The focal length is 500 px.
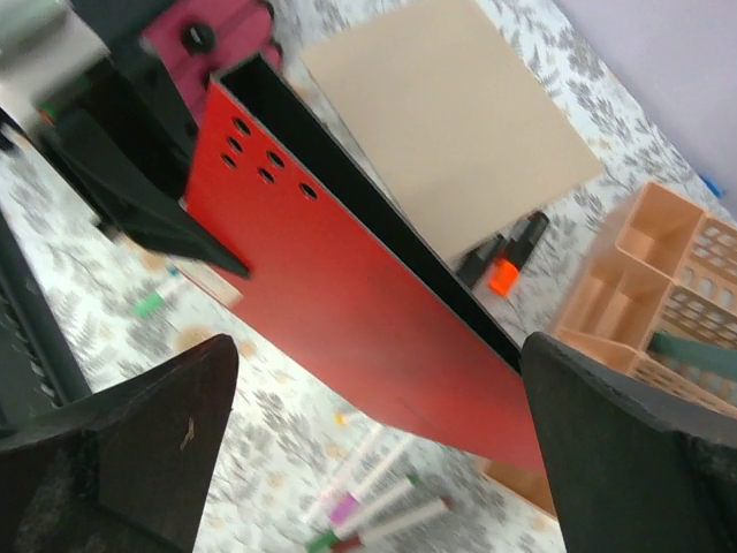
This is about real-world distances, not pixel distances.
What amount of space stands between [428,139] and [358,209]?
16.15 inches

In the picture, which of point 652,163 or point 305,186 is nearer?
point 305,186

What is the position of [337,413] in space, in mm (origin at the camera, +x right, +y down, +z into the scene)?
(-31, 139, 507)

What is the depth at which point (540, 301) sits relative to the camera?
1.771 feet

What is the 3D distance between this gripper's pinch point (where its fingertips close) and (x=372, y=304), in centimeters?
9.1

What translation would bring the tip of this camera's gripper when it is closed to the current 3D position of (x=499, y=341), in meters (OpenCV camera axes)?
(0.053, 0.008, 0.063)

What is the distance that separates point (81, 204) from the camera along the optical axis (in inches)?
22.01

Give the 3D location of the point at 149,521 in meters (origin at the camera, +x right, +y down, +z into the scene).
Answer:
(-0.041, 0.046, 0.094)

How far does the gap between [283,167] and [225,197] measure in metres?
0.064

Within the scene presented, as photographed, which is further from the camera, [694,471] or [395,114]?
[395,114]

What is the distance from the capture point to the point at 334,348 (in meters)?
0.332

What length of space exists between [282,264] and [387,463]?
1.009 ft

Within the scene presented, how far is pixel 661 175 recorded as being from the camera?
581 millimetres

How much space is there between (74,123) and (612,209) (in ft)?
1.758

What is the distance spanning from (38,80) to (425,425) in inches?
12.01

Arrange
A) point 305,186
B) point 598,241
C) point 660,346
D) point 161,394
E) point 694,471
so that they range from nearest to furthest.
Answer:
point 694,471, point 161,394, point 305,186, point 660,346, point 598,241

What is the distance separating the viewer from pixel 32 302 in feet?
1.743

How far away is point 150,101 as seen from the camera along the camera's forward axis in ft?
0.856

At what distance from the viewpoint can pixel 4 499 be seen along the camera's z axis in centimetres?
5.9

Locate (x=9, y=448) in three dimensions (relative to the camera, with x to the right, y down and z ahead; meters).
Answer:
(-0.047, 0.023, 0.066)

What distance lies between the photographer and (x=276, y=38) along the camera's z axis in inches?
24.35

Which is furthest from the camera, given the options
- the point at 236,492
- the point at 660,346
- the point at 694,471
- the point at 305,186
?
the point at 236,492

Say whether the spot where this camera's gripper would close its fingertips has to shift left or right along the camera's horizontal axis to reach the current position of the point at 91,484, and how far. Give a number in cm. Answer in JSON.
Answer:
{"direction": "left", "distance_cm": 4.5}

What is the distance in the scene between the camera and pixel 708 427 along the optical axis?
0.074m

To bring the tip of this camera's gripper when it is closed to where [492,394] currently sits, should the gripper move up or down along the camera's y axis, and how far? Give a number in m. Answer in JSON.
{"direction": "down", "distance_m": 0.038}

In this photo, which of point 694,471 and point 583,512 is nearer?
point 694,471

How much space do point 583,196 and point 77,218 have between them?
1.875 ft
